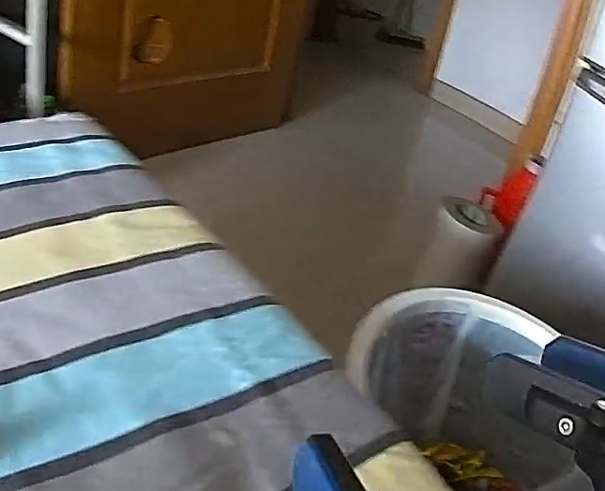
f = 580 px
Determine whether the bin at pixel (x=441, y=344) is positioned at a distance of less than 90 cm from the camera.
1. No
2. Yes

2.

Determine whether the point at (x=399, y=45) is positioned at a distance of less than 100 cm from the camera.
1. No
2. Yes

1.

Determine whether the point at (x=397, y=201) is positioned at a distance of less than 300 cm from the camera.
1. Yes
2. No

1.

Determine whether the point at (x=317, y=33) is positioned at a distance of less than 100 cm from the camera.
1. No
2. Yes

1.

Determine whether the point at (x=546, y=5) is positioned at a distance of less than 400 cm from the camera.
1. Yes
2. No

1.

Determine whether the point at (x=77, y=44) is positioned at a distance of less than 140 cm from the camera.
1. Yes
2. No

1.

